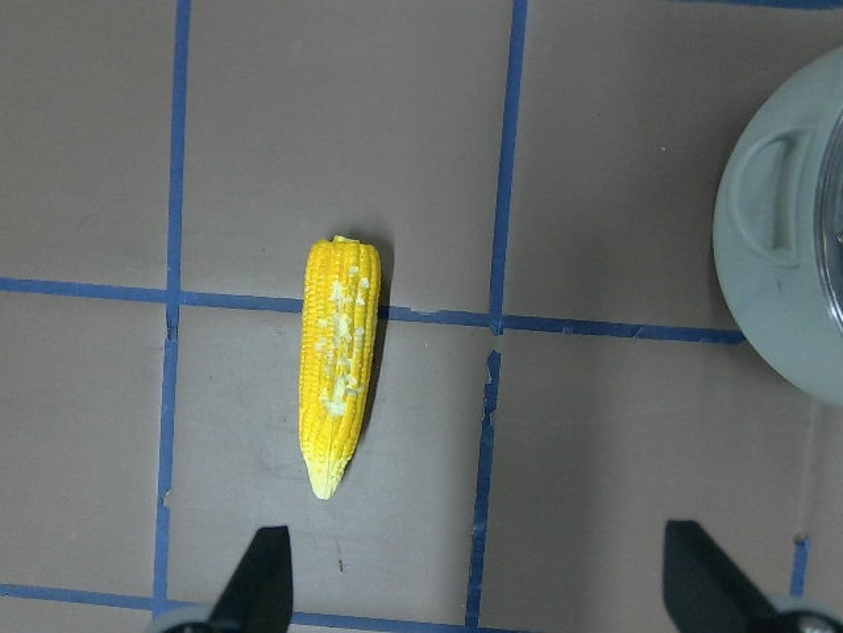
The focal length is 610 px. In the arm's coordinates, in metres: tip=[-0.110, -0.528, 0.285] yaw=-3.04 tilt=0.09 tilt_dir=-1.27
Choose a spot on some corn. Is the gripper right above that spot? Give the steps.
Corn: pixel (344, 267)
Spot straight below the gripper: (452, 386)
Error right in the image: about -0.070 m
Error up in the image: about 0.087 m
Image right, in the arm's axes = (cos(yaw), sin(yaw)) = (cos(-3.04), sin(-3.04)) = (-0.995, -0.101)
Image up, in the arm's axes = (-sin(yaw), cos(yaw)) = (0.101, -0.995)
Move = error right * image right + error up * image up = -0.070 * (-0.995, -0.101) + 0.087 * (0.101, -0.995) = (0.078, -0.079) m
Goal = tip + move = (-0.110, -0.528) + (0.078, -0.079) = (-0.032, -0.607) m
Length of the move = sqrt(0.078^2 + (-0.079)^2) = 0.111 m
Lined up (within 0.02 m)? 0.111 >= 0.02, so no
